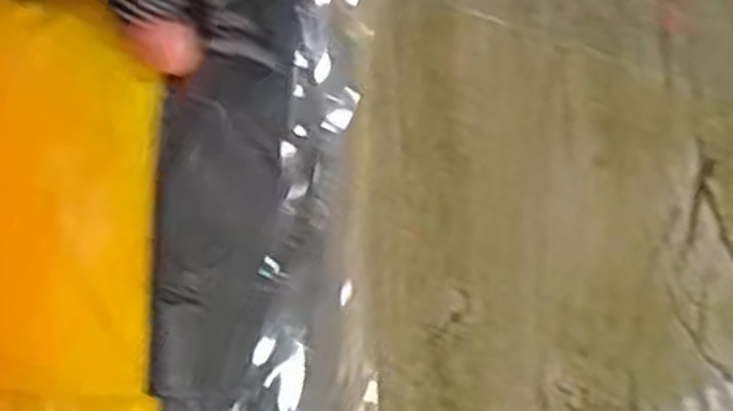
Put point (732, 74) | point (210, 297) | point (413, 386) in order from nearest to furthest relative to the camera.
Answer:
point (210, 297) → point (413, 386) → point (732, 74)

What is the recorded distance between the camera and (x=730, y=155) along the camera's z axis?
0.517 metres

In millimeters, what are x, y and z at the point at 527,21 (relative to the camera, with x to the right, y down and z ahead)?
(76, -89, 522)

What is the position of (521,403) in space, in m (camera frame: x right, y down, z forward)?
(0.068, 0.090, 0.468)

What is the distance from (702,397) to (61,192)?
0.299 meters

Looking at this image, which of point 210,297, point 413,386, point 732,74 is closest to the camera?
point 210,297

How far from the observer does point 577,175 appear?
504 millimetres

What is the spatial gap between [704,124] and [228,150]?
9.92 inches

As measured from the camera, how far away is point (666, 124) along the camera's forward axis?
0.517 metres

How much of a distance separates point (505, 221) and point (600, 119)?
0.070 metres

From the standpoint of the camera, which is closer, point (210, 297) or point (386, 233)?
point (210, 297)

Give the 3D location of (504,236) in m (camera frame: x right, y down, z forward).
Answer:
(0.062, 0.015, 0.489)

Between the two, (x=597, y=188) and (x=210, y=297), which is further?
(x=597, y=188)

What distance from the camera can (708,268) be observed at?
0.500m

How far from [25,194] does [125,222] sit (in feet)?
0.145

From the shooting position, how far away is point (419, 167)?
1.619ft

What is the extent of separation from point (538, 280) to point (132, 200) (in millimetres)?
199

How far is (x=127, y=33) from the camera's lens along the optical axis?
0.386 metres

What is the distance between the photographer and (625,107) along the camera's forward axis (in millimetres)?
517

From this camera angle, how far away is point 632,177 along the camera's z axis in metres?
0.508

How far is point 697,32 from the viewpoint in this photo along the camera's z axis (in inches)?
20.90

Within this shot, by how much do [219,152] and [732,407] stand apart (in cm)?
26.5

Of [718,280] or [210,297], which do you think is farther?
[718,280]
